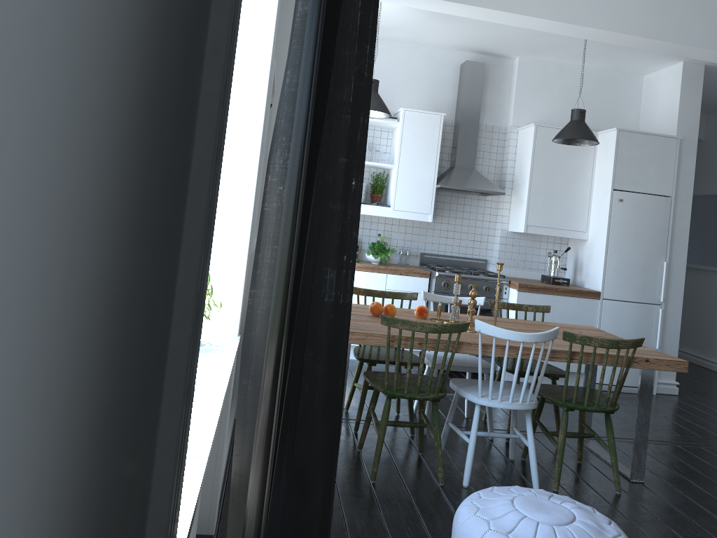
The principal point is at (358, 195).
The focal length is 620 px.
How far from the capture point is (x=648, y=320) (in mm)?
5593

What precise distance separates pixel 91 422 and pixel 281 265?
1.25ft

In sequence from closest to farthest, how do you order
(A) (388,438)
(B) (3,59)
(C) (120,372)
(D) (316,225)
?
(B) (3,59)
(D) (316,225)
(C) (120,372)
(A) (388,438)

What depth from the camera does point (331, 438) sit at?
0.50m

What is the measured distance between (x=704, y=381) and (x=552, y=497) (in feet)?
17.2

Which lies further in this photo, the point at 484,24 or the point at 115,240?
the point at 484,24

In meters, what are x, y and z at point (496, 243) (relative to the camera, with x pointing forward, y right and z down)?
(6.25, 1.40, 0.49)

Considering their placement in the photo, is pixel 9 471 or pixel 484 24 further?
pixel 484 24

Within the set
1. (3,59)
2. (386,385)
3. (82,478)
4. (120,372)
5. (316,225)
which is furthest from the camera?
(386,385)

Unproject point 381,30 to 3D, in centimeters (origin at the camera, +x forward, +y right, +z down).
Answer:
(591, 22, -158)

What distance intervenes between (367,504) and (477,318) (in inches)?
63.7

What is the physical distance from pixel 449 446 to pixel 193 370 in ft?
10.5

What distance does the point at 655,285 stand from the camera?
5.61 m

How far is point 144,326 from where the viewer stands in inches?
23.0

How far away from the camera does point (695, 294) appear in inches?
300

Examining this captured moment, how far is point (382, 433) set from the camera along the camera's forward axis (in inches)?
122

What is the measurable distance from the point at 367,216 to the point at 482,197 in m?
1.21

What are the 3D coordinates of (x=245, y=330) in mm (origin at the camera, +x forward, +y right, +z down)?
(1114, -204, 245)

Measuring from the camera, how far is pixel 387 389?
313cm

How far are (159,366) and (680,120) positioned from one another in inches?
240

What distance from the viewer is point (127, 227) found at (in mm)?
467

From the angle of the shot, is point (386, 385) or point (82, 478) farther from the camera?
point (386, 385)

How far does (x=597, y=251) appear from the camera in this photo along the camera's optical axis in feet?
18.7
